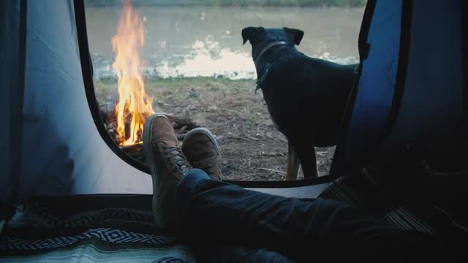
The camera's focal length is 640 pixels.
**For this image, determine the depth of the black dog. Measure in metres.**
~2.9 meters

